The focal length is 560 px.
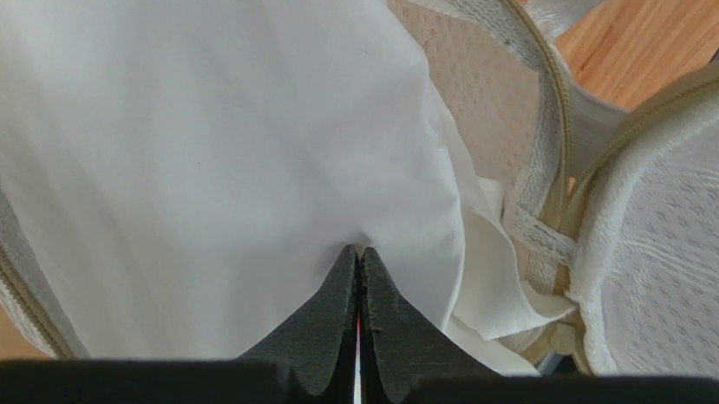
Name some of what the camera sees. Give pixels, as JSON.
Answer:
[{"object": "bra", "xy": [190, 119]}]

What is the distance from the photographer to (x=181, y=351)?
0.176 meters

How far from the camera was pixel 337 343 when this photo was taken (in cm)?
8.5

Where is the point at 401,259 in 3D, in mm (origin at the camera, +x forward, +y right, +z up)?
(166, 12, -17)

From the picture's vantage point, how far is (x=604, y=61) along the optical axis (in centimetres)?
29.8

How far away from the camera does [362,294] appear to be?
0.111m

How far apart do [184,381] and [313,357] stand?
0.048m

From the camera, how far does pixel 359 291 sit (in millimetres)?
115

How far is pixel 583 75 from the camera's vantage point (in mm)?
292

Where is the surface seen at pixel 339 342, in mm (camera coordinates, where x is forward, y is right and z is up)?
(85, -3, -21)

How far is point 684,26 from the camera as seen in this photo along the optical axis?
32.5cm

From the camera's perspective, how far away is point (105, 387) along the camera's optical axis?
3.3 cm

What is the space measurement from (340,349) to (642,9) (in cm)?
30.2
